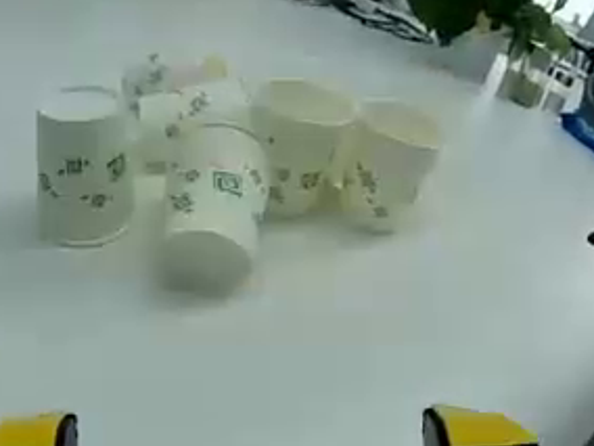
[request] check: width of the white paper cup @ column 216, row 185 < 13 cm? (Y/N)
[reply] Y.
